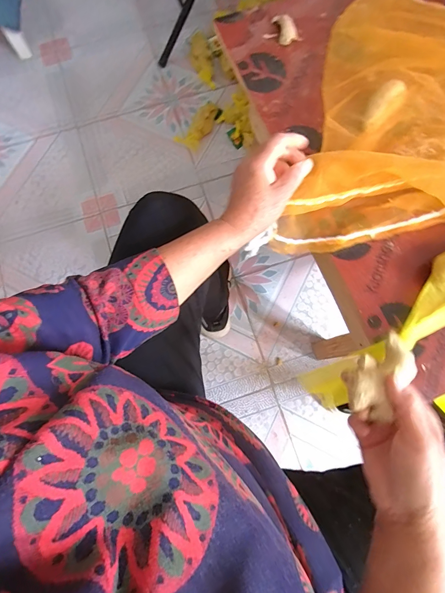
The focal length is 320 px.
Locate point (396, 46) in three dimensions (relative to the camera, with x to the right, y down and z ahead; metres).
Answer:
(0.251, -0.361, 0.465)

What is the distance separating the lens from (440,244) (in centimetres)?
42.4

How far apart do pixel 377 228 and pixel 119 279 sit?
0.318 m

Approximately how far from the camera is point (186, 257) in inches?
13.98

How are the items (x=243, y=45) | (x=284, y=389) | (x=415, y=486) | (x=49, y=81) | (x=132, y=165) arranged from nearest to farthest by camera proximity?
1. (x=415, y=486)
2. (x=243, y=45)
3. (x=284, y=389)
4. (x=132, y=165)
5. (x=49, y=81)

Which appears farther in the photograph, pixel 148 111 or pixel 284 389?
pixel 148 111

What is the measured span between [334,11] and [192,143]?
551 mm

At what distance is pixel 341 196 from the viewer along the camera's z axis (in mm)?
394

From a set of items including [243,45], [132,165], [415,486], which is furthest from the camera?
[132,165]

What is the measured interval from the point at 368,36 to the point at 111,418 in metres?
0.602

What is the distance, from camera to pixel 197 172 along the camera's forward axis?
98.1cm

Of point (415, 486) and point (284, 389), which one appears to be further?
point (284, 389)

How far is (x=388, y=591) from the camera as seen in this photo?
25.1 centimetres

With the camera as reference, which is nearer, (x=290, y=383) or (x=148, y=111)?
(x=290, y=383)

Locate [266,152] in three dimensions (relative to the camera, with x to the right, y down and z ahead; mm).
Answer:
(48, -157, 351)

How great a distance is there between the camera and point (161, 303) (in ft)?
1.165

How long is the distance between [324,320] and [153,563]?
2.559ft

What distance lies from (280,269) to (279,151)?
56.2 cm

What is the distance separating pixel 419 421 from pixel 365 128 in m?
0.366

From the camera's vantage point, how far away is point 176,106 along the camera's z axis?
1.012 m

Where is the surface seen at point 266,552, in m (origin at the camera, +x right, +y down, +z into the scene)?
(0.027, 0.157, 0.197)

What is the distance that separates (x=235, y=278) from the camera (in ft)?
2.953

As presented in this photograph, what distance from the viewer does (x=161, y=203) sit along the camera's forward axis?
41.6cm
